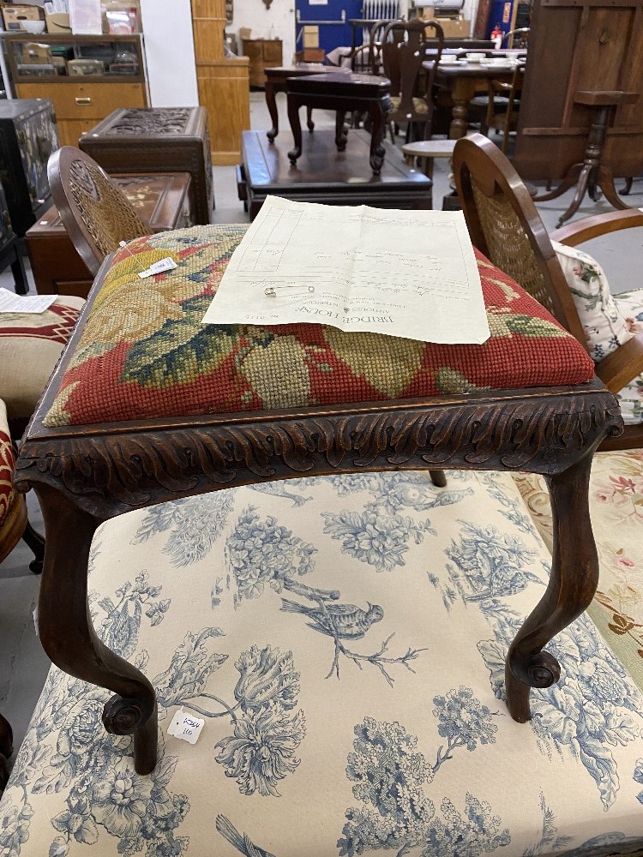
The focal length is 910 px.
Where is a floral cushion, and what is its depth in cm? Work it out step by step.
Location: (285, 358)
Opposite edges: (80, 341), (585, 354)
Apparent span = sqrt((585 - 80)^2 + (354 - 341)^2) = 505 px
Physical span: about 40.2 cm
Depth = focal length * physical span / apparent span = 910 * 40.2 / 505 = 72.4 cm
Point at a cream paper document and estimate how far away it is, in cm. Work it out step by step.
Location: (355, 273)
Opposite edges: (229, 263), (478, 281)
Apparent span = sqrt((478 - 229)^2 + (281 - 263)^2) = 250 px
Physical span: about 21.8 cm
Depth = focal length * physical span / apparent span = 910 * 21.8 / 250 = 79.4 cm
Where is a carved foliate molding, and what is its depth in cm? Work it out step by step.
Location: (315, 448)
Opposite edges: (19, 474), (619, 422)
Apparent span = sqrt((619 - 19)^2 + (474 - 422)^2) = 602 px
Physical span: about 47.1 cm
Depth = focal length * physical span / apparent span = 910 * 47.1 / 602 = 71.2 cm
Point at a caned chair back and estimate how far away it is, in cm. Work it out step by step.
Location: (511, 226)
Opposite edges: (459, 140), (583, 343)
Apparent span = sqrt((583 - 459)^2 + (343 - 140)^2) = 238 px
Physical span: about 30.7 cm
Depth = focal length * physical span / apparent span = 910 * 30.7 / 238 = 117.4 cm
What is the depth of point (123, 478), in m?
0.687
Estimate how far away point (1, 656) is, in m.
1.196
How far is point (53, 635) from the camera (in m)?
0.712
